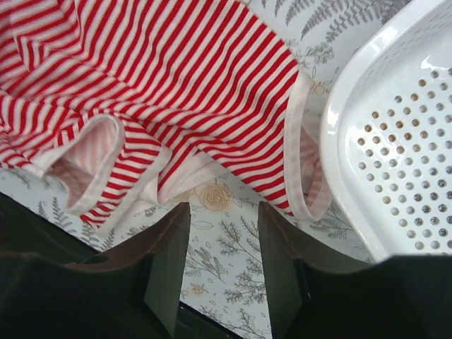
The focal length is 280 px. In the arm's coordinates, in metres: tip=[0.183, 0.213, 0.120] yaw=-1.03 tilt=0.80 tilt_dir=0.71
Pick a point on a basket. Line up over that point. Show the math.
Basket: pixel (386, 132)
Where the gripper would land: (246, 183)
Error right in the picture ≈ 0.118 m
Error up in the picture ≈ 0.046 m
Picture right, in the arm's axes = (cos(yaw), sin(yaw)) = (cos(-1.03), sin(-1.03)) = (0.515, -0.857)
Picture up, in the arm's axes = (-sin(yaw), cos(yaw)) = (0.857, 0.515)
Move = error right · picture right + error up · picture up = 0.118 · (0.515, -0.857) + 0.046 · (0.857, 0.515) = (0.100, -0.077) m
Goal = tip + move = (0.183, 0.213) + (0.100, -0.077) = (0.283, 0.136) m
Length of the move = √(0.100² + (-0.077)²) = 0.126 m
Lined up before moving (within 0.02 m)? 0.126 ≥ 0.02, so no
